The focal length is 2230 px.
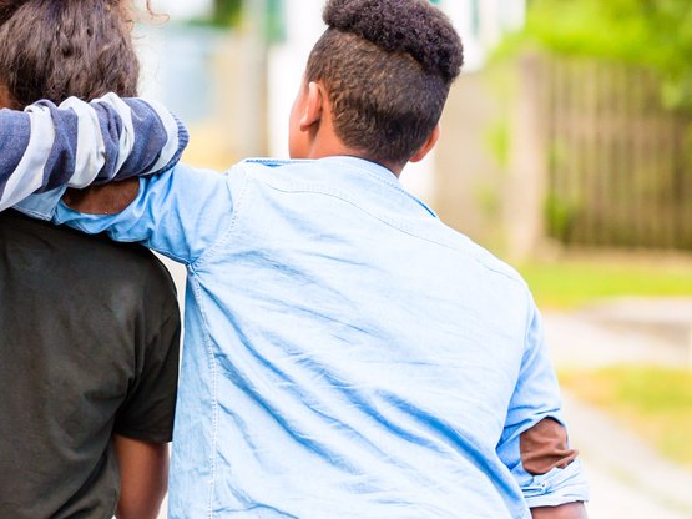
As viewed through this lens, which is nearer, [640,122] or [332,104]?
[332,104]

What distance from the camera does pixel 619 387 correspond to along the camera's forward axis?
12.4 metres

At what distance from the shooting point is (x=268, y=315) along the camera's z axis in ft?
9.30

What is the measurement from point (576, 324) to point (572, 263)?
4.74 meters

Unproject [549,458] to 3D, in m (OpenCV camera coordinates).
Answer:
(0.27, 0.26, 2.98)

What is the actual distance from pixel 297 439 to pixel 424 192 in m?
21.0

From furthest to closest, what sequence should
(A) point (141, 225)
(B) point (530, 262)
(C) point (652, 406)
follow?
(B) point (530, 262)
(C) point (652, 406)
(A) point (141, 225)

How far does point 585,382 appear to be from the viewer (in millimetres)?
12655

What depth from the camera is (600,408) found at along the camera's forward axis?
12.0 meters

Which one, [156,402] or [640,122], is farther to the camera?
[640,122]

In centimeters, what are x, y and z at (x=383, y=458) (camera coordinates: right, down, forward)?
(5, 25, 281)

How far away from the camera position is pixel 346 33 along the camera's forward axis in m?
2.93

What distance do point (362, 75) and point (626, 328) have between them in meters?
12.7

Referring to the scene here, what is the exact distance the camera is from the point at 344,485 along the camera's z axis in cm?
280

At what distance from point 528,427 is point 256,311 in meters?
0.41

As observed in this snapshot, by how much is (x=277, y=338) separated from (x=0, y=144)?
0.44 metres

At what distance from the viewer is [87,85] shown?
115 inches

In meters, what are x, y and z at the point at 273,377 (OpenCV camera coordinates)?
(-0.09, 0.15, 2.82)

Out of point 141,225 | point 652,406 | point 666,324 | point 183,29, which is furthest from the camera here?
point 183,29

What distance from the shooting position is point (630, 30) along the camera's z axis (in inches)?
777

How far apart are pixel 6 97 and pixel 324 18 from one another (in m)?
0.44

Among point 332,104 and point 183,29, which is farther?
point 183,29

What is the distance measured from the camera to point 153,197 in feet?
9.25
